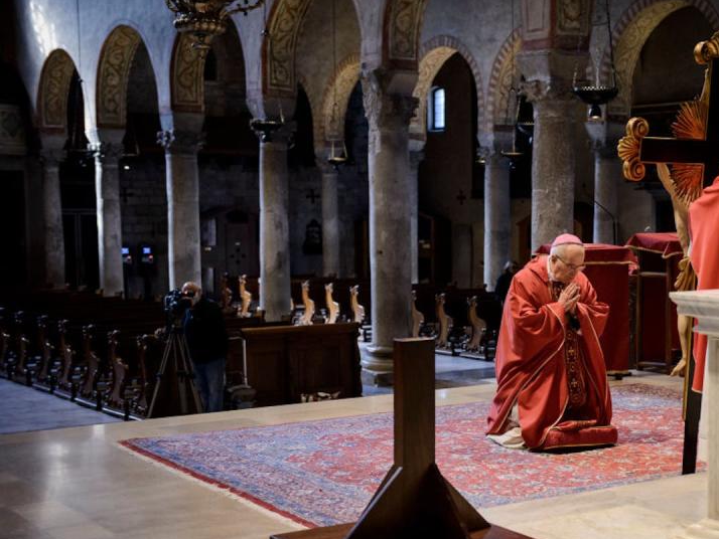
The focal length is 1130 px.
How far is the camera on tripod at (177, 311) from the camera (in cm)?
985.9
